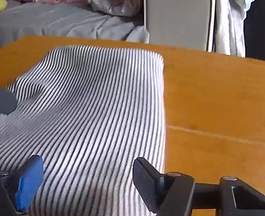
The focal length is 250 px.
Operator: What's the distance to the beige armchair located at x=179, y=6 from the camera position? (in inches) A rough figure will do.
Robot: Depth: 31 inches.
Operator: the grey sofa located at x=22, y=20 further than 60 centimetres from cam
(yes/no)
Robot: yes
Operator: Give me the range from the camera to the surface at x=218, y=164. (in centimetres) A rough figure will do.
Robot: It's roughly 24 centimetres from the lens.
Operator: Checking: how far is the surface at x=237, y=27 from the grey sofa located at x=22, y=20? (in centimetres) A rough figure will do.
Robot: Somewhere around 103 centimetres.
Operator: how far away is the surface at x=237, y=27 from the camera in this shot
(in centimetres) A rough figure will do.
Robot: I'd say 104 centimetres.
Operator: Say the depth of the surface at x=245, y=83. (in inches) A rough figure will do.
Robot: The surface at x=245, y=83 sits about 15 inches away.
